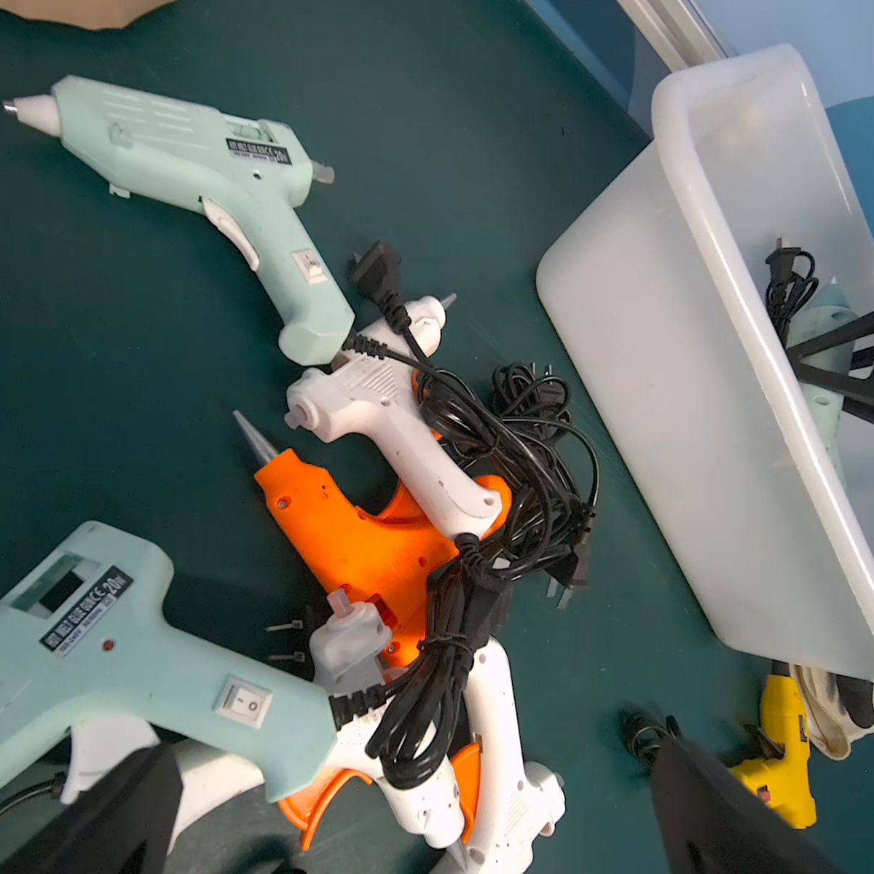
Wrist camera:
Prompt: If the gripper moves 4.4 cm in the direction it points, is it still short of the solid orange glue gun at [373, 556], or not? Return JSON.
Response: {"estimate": true}

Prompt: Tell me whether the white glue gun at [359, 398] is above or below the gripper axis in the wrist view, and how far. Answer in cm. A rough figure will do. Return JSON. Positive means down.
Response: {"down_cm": -2}

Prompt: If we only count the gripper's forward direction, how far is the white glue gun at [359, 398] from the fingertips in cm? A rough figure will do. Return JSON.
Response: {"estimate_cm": 14}

